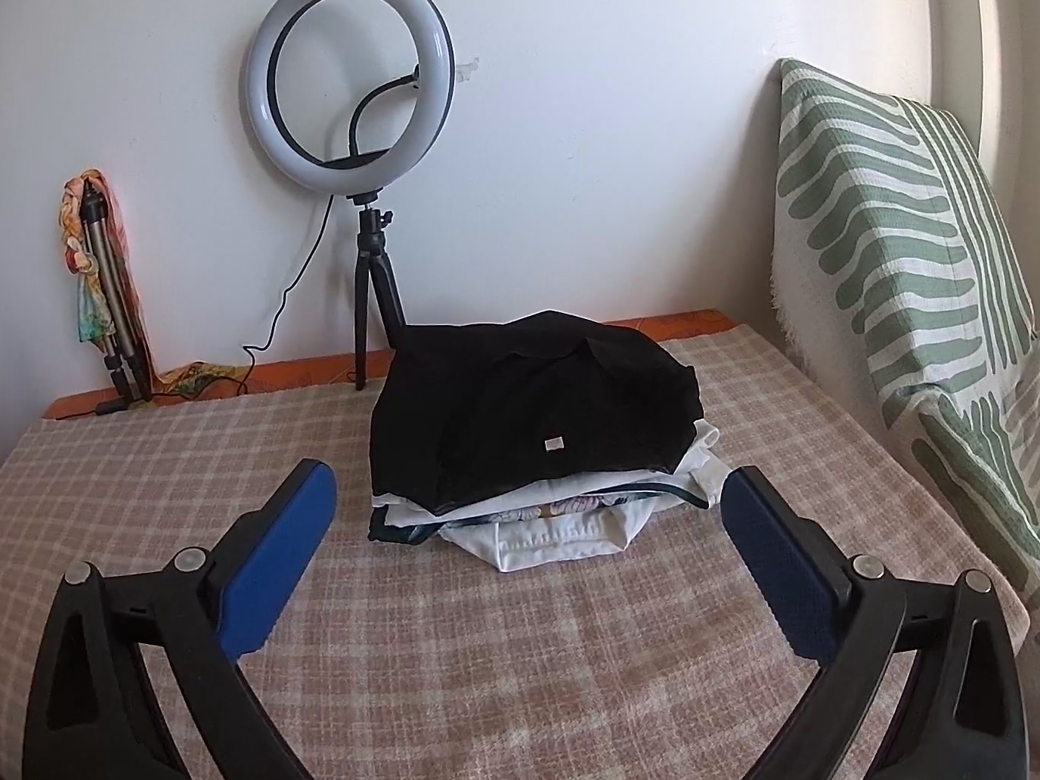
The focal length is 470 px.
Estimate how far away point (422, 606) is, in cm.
27.2
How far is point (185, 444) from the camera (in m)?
0.422
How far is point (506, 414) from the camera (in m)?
0.366
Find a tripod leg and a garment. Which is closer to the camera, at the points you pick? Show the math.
Tripod leg: pixel (363, 261), depth ≈ 51.6 cm
Garment: pixel (481, 411), depth ≈ 37.1 cm
Comparison: 37.1 < 51.6
Closer: garment
